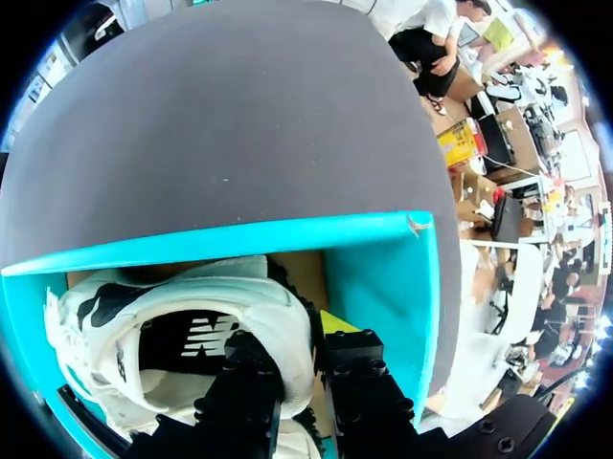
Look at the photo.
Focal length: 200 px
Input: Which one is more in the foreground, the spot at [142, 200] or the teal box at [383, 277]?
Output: teal box at [383, 277]
